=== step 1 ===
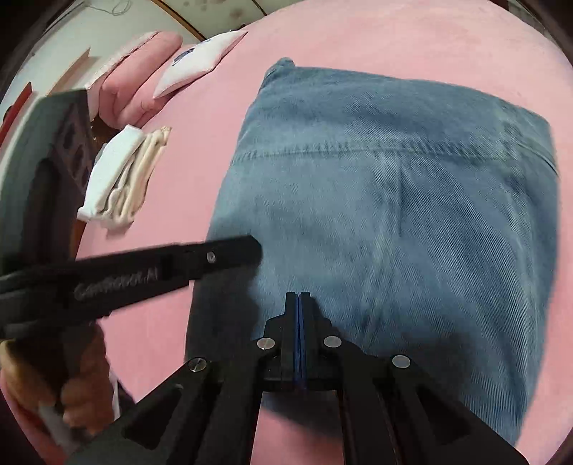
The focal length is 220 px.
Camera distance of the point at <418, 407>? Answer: Around 0.047m.
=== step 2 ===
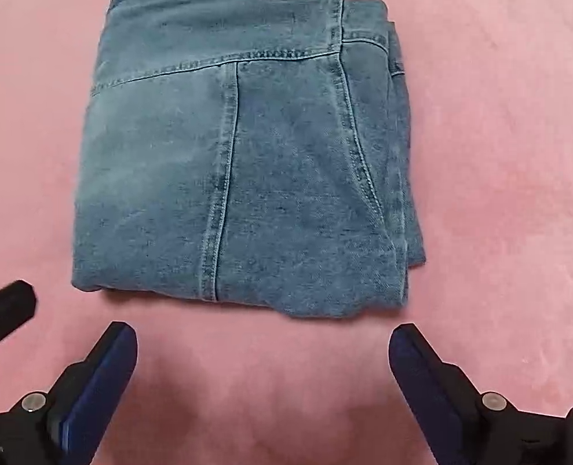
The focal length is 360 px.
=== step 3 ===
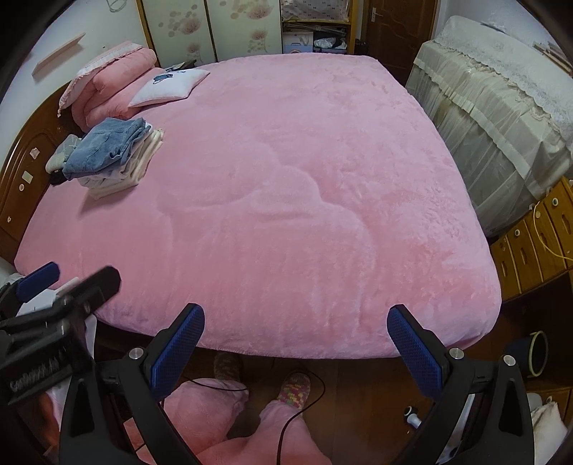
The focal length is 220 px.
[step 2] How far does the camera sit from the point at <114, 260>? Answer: Around 0.304m.
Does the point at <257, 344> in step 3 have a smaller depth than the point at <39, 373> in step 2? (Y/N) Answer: Y.
